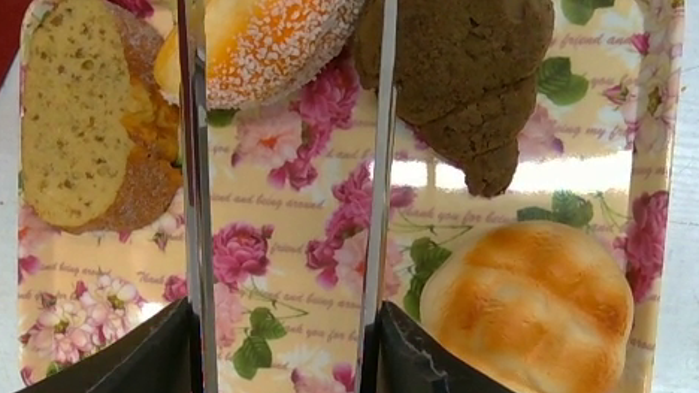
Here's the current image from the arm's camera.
Gripper yanks the round bun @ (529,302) sideways, camera view: which way does it go, left or right?
=> left
Seen from the wrist camera, should the robot steer its gripper left or right to approach the round bun?
=> right
